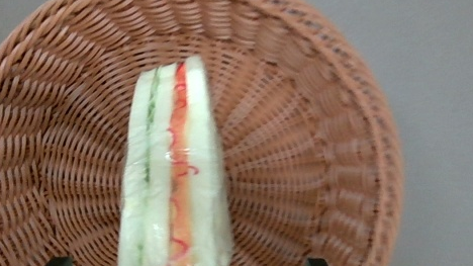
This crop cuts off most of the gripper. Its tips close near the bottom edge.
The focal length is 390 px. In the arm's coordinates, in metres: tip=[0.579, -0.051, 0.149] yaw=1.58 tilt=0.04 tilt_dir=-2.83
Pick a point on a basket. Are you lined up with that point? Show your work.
Basket: pixel (7, 93)
Going straight down, the gripper lands at: (197, 236)
Error right in the picture ≈ -0.127 m
Error up in the picture ≈ 0.071 m
Picture right, in the arm's axes = (cos(yaw), sin(yaw)) = (cos(1.58), sin(1.58)) = (-0.009, 1.000)
Picture up, in the arm's axes = (-sin(yaw), cos(yaw)) = (-1.000, -0.009)
Move = error right × picture right + error up × picture up = -0.127 × (-0.009, 1.000) + 0.071 × (-1.000, -0.009) = (-0.070, -0.128) m
Target = tip + move = (0.579, -0.051) + (-0.070, -0.128) = (0.509, -0.179) m
Distance to move = √((-0.070)² + (-0.128)²) = 0.146 m
Lined up (within 0.02 m)? 0.146 ≥ 0.02, so no
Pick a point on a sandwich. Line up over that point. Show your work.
Sandwich: pixel (176, 184)
Going straight down, the gripper lands at: (197, 236)
Error right in the picture ≈ -0.011 m
Error up in the picture ≈ 0.023 m
Picture right, in the arm's axes = (cos(yaw), sin(yaw)) = (cos(1.58), sin(1.58)) = (-0.009, 1.000)
Picture up, in the arm's axes = (-sin(yaw), cos(yaw)) = (-1.000, -0.009)
Move = error right × picture right + error up × picture up = -0.011 × (-0.009, 1.000) + 0.023 × (-1.000, -0.009) = (-0.023, -0.011) m
Target = tip + move = (0.579, -0.051) + (-0.023, -0.011) = (0.556, -0.062) m
Distance to move = √((-0.023)² + (-0.011)²) = 0.025 m
Lined up before moving (within 0.02 m)? 0.025 ≥ 0.02, so no
